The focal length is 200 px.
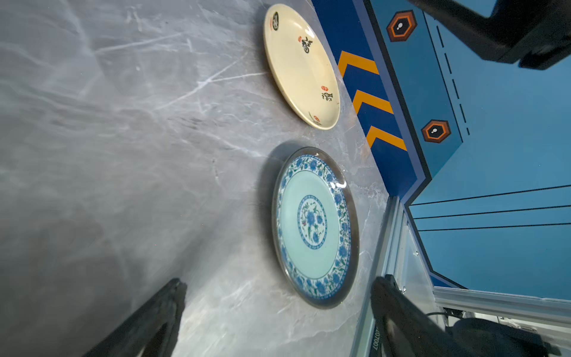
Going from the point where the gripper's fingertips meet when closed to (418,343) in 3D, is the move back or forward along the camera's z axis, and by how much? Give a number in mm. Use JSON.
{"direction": "back", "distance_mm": 27}

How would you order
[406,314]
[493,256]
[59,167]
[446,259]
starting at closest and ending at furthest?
[406,314] < [59,167] < [493,256] < [446,259]

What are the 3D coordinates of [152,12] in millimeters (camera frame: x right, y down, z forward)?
(-90, -109, 143)

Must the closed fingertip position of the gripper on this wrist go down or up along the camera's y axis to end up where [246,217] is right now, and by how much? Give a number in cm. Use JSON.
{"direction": "up", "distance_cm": 1.9}

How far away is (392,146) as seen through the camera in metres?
0.45

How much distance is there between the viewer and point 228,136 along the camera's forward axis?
16.8 cm

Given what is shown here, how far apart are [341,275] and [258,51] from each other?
25.3cm

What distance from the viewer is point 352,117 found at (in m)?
0.39

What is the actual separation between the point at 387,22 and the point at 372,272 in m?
0.41

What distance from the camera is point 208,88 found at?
0.535 ft

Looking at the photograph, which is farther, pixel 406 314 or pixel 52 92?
pixel 52 92

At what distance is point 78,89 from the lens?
106 millimetres

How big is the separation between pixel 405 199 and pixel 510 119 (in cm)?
22.5

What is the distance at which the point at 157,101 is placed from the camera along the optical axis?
13.3cm

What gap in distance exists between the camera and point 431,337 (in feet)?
0.20

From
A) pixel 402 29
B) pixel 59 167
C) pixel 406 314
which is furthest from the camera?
pixel 402 29

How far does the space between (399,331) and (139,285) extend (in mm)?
124

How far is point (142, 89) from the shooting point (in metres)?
0.13

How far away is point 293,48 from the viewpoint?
269 millimetres

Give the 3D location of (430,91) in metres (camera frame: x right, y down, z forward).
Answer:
(0.289, -0.149, 0.380)

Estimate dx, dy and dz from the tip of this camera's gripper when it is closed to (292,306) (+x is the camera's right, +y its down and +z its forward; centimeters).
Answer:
(1.3, 6.0, 8.6)

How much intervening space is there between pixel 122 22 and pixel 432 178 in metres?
0.55

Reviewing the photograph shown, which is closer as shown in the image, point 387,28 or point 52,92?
point 52,92

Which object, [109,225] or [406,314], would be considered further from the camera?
[109,225]

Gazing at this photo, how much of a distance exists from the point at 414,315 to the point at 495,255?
579mm

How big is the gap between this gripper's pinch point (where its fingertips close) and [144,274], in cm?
7.3

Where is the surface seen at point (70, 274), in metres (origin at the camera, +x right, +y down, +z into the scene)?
(-0.094, 0.042, 0.090)
